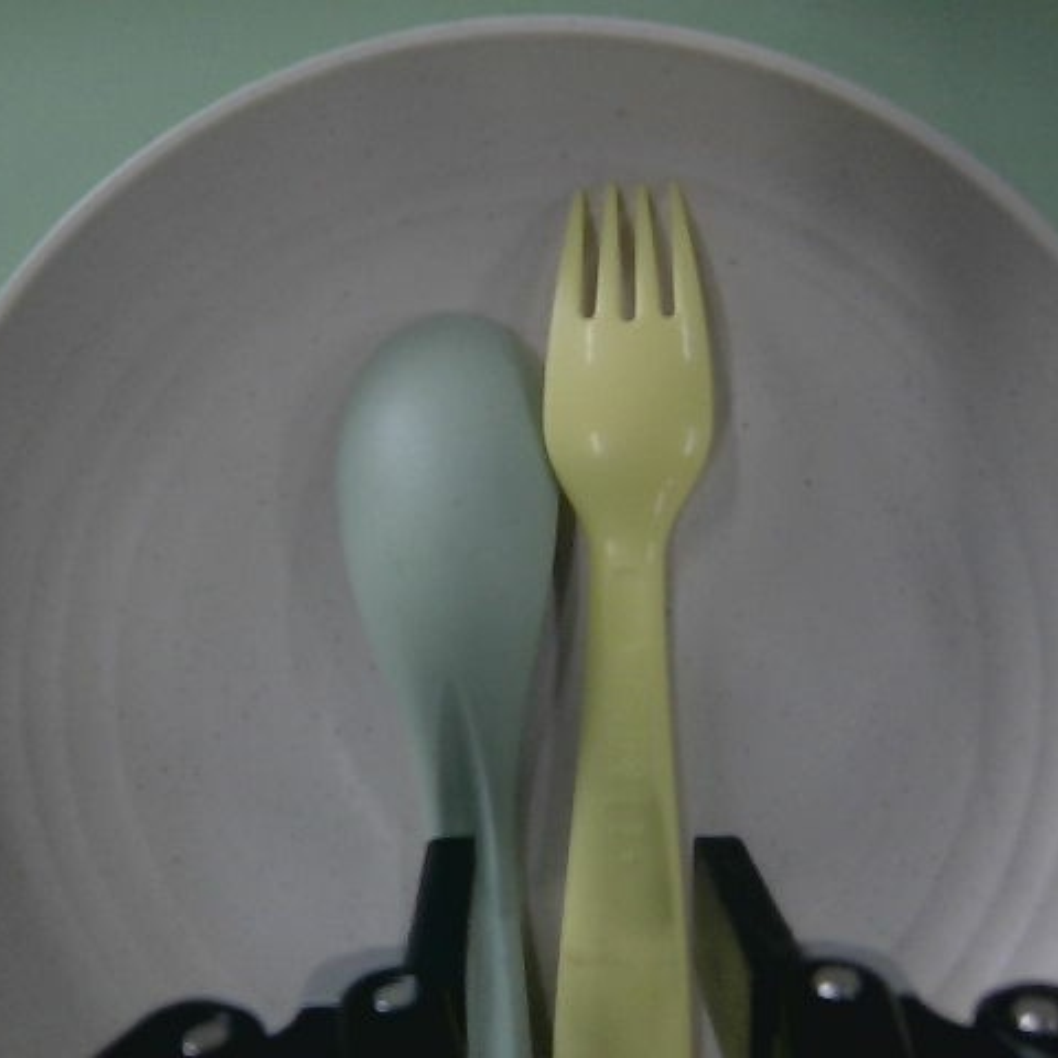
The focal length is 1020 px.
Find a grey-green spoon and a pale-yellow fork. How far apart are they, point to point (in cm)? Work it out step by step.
Grey-green spoon: pixel (448, 508), depth ≈ 15.8 cm
Pale-yellow fork: pixel (631, 441), depth ≈ 16.0 cm
Offset in the image plane ≈ 3.0 cm
Depth offset = 16.0 − 15.8 = 0.2 cm
Distance = √(offset in the image plane² + depth offset²) = √(3.0² + 0.2²) = 3.0 cm
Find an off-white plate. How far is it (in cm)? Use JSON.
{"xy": [944, 664], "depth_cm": 17.0}
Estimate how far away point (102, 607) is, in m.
0.170
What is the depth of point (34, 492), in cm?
16.3
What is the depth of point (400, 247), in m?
0.169
